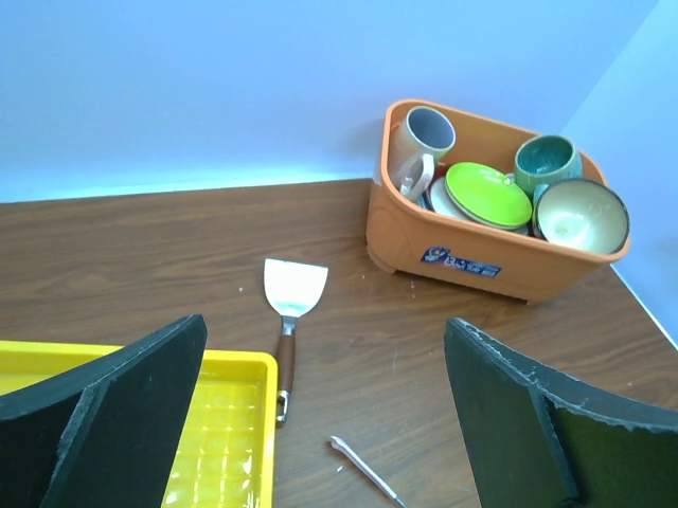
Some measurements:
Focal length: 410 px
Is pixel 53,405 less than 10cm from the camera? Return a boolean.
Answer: true
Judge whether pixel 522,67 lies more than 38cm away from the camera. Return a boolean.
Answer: true
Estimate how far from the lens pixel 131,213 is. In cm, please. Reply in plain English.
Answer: From where the picture was taken, pixel 131,213 is about 63.1cm away.
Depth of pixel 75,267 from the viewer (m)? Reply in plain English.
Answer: Pixel 75,267 sits 0.559m from the camera.
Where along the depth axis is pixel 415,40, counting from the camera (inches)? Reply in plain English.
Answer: In this image, the depth of pixel 415,40 is roughly 25.1in.
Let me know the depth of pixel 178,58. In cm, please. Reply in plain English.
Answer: Along the camera's viewing axis, pixel 178,58 is 54.5cm out.
